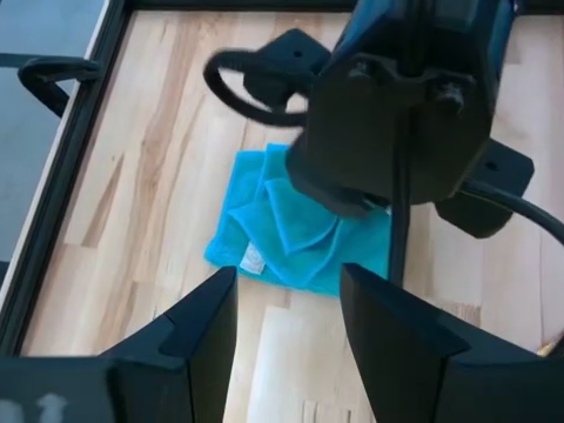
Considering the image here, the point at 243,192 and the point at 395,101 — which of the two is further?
the point at 243,192

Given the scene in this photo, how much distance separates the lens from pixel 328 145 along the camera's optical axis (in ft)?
0.497

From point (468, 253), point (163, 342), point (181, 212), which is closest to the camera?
point (163, 342)

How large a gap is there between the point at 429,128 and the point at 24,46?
1.983m

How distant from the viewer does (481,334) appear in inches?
2.65

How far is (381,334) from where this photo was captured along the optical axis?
80 millimetres

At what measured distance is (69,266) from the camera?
1.194 feet

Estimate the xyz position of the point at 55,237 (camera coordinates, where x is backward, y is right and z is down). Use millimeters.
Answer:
(-372, -233, 27)

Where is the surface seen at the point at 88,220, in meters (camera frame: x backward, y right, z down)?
(-0.377, -0.200, 0.009)

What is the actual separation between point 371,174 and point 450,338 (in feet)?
0.317

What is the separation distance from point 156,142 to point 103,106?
8.6 cm

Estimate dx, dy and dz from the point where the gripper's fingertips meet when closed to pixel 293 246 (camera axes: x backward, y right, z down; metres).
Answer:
(-0.218, 0.008, 0.009)

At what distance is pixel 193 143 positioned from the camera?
39.3cm

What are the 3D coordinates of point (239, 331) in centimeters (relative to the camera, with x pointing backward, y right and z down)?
(-33.2, -3.8, 10.6)

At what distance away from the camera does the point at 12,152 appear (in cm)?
140.0

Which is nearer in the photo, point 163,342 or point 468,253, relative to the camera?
point 163,342

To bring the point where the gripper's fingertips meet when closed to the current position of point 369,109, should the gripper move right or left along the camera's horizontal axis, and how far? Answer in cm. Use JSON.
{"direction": "right", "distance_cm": 2.8}

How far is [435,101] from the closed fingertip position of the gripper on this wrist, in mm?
71

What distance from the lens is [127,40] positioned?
0.444 m

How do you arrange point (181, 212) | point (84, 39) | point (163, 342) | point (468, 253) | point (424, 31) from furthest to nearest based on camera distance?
point (84, 39)
point (181, 212)
point (468, 253)
point (424, 31)
point (163, 342)

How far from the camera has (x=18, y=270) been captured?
13.71 inches

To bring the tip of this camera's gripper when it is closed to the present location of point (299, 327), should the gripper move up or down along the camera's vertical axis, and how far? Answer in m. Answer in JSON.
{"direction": "down", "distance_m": 0.079}

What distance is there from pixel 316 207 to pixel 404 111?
0.702 feet

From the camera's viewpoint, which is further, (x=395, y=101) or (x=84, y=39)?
(x=84, y=39)

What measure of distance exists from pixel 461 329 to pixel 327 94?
0.296 feet

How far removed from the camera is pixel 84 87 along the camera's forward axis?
0.409 m

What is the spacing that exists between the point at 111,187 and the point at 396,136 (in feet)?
1.095
